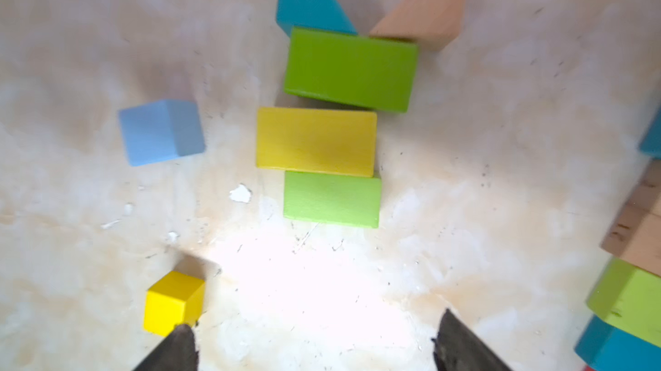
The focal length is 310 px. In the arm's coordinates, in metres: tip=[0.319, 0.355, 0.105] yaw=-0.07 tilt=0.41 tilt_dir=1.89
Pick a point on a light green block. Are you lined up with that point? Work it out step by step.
Light green block: pixel (359, 70)
Spot straight below the gripper: (343, 242)
Offset right in the image ≈ 0.009 m
Offset up in the image ≈ 0.088 m
Image right, in the arm's axes = (cos(yaw), sin(yaw)) = (cos(-0.07), sin(-0.07)) = (0.998, -0.070)
Image up, in the arm's axes = (-sin(yaw), cos(yaw)) = (0.070, 0.998)
Move = offset right × image right + offset up × image up = 0.009 × (0.998, -0.070) + 0.088 × (0.070, 0.998) = (0.015, 0.087) m
Goal = tip + move = (0.319, 0.355) + (0.015, 0.087) = (0.334, 0.442) m
Distance to move = √(0.015² + 0.087²) = 0.088 m
Lined up (within 0.02 m)? 0.088 ≥ 0.02, so no
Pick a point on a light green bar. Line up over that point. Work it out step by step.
Light green bar: pixel (322, 198)
Spot straight below the gripper: (343, 242)
Offset right in the image ≈ -0.009 m
Offset up in the image ≈ 0.029 m
Image right, in the arm's axes = (cos(yaw), sin(yaw)) = (cos(-0.07), sin(-0.07)) = (0.998, -0.070)
Image up, in the arm's axes = (-sin(yaw), cos(yaw)) = (0.070, 0.998)
Move = offset right × image right + offset up × image up = -0.009 × (0.998, -0.070) + 0.029 × (0.070, 0.998) = (-0.007, 0.030) m
Goal = tip + move = (0.319, 0.355) + (-0.007, 0.030) = (0.312, 0.385) m
Distance to move = √((-0.007)² + 0.030²) = 0.031 m
Lined up before the move (within 0.02 m)? 0.031 ≥ 0.02, so no
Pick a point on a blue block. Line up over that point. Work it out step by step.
Blue block: pixel (644, 367)
Spot straight below the gripper: (343, 242)
Offset right in the image ≈ 0.152 m
Offset up in the image ≈ -0.049 m
Image right, in the arm's axes = (cos(yaw), sin(yaw)) = (cos(-0.07), sin(-0.07)) = (0.998, -0.070)
Image up, in the arm's axes = (-sin(yaw), cos(yaw)) = (0.070, 0.998)
Move = offset right × image right + offset up × image up = 0.152 × (0.998, -0.070) + (-0.049) × (0.070, 0.998) = (0.148, -0.060) m
Goal = tip + move = (0.319, 0.355) + (0.148, -0.060) = (0.467, 0.295) m
Distance to move = √(0.148² + (-0.060)²) = 0.160 m
Lined up before the move (within 0.02 m)? 0.160 ≥ 0.02, so no
